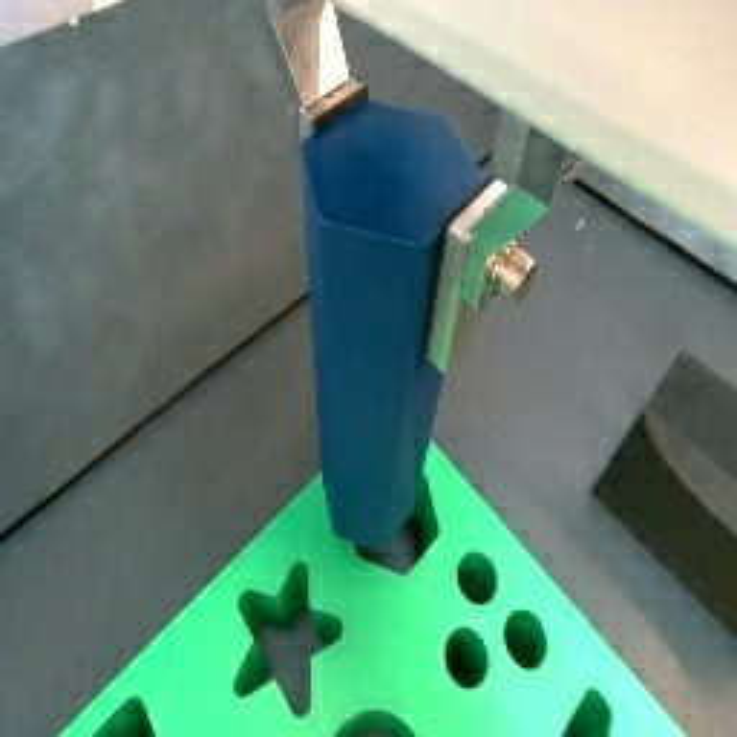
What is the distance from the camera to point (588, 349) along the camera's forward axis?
1.237 feet

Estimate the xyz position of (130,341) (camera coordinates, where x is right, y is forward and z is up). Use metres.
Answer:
(-0.171, 0.335, 0.017)

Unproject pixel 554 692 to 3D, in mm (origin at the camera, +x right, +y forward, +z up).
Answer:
(93, 214, -115)

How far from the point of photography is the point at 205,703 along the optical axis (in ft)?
0.698

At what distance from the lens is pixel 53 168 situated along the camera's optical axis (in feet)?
1.004

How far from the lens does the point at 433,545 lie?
0.249 metres

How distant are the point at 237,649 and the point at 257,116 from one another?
12.12 inches

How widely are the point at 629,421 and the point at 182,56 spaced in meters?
0.403

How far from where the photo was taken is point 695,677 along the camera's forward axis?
0.855 ft

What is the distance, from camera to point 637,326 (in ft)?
1.276

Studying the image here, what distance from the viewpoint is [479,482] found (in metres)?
0.320

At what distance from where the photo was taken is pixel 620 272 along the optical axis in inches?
16.56

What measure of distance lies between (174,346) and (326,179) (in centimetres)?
26.8

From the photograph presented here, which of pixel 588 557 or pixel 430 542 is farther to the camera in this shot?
pixel 588 557

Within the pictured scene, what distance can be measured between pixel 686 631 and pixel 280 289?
341 millimetres

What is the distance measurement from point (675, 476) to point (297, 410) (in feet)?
0.816

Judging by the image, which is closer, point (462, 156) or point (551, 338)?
point (462, 156)

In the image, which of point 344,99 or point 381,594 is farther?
point 381,594

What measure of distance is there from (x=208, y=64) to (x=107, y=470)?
24.7cm

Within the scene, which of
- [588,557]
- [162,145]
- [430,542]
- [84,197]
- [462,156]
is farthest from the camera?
[162,145]

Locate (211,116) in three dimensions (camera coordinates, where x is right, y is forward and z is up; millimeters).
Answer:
(-119, 359, 153)

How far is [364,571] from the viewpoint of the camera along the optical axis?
0.243m

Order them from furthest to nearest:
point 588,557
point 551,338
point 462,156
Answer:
point 551,338 > point 588,557 > point 462,156
